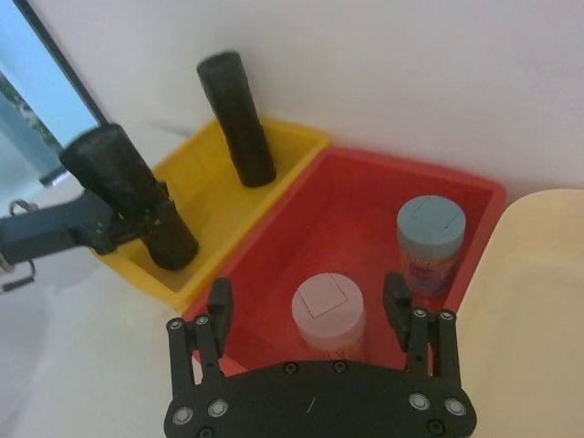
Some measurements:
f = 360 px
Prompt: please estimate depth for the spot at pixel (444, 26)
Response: approximately 25.5 cm

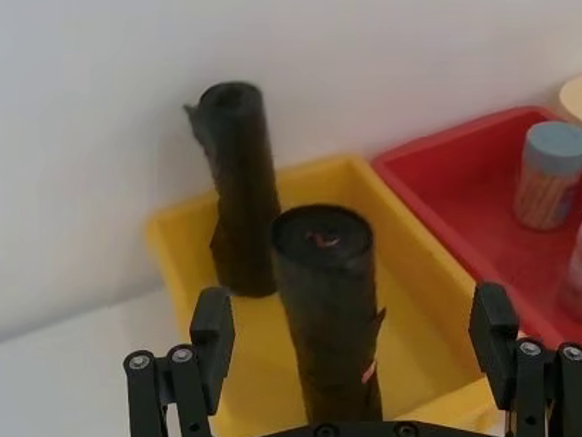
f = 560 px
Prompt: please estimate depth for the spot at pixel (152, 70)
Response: approximately 36.0 cm

